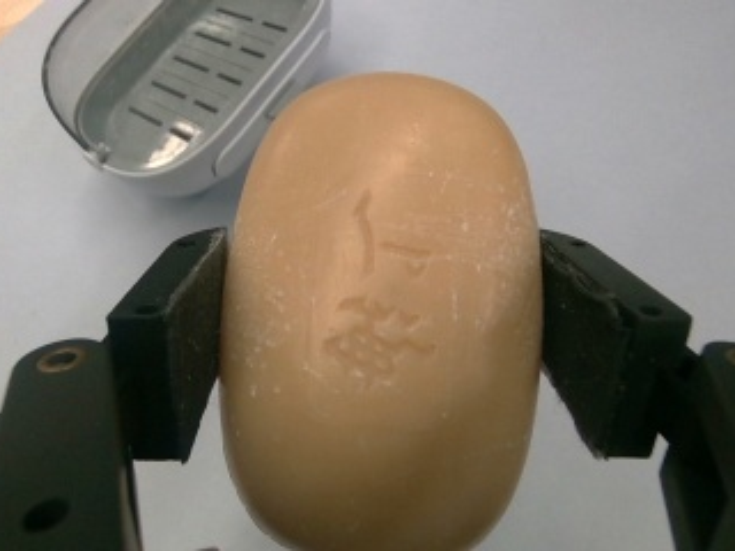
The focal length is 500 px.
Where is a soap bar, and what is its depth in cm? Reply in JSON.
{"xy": [380, 363], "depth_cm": 7.9}
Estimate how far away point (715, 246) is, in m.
0.216
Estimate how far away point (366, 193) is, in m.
0.087
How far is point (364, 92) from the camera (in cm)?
9.9
